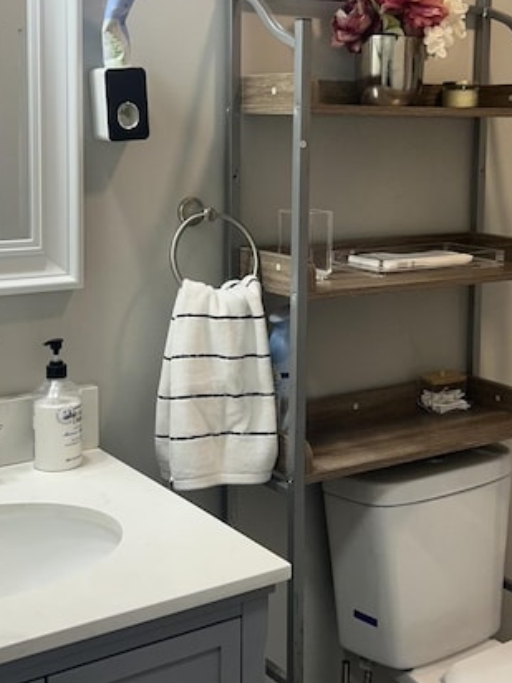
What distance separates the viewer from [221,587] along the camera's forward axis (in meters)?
1.44

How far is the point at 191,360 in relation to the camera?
71.3 inches

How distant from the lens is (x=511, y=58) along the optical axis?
2.28 m

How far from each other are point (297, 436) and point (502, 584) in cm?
73

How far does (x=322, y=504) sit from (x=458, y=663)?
0.39 metres

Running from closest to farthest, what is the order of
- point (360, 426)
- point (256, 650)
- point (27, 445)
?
1. point (256, 650)
2. point (27, 445)
3. point (360, 426)

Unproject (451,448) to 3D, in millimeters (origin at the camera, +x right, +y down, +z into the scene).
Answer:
(363, 197, 2037)

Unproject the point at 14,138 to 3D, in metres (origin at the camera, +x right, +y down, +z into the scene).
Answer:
(-0.39, -0.32, 1.74)

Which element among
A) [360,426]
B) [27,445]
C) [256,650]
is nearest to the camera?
[256,650]

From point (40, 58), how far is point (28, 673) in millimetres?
934

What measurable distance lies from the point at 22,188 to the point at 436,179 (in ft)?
2.91

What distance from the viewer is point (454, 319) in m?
2.33

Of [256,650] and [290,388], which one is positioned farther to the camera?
[290,388]

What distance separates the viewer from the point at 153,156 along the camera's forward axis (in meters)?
1.87

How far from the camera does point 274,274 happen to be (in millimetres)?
1848

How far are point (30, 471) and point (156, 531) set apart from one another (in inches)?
11.8

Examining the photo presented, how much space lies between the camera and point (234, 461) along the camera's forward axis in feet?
6.09

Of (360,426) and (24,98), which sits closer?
(24,98)

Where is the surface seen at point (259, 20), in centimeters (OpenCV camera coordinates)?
(1, -58, 192)

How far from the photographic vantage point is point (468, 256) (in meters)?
2.04

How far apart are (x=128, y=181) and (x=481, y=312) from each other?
890 mm

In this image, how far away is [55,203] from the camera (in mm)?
1779
